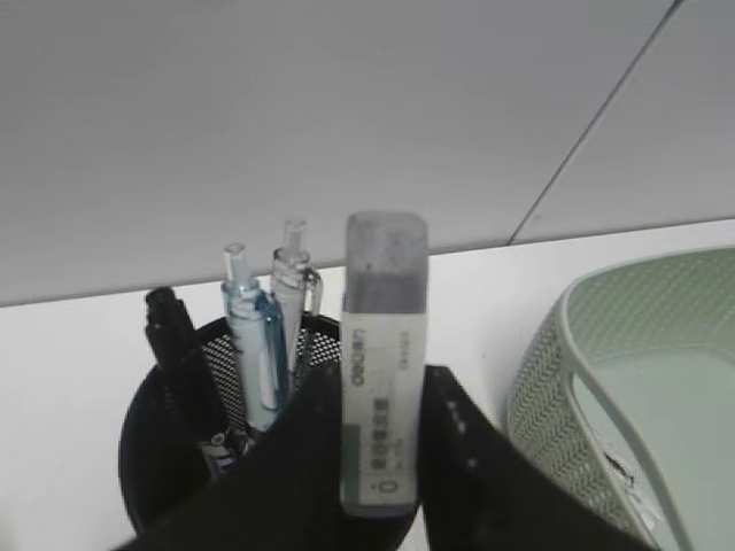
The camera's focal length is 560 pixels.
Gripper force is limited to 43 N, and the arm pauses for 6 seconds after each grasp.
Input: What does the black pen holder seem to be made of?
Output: Black mesh, probably metal.
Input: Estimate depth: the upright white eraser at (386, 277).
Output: 102 mm.
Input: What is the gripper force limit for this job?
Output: The gripper force limit is 43 N.
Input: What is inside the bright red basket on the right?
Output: The basket is pale green, not red.
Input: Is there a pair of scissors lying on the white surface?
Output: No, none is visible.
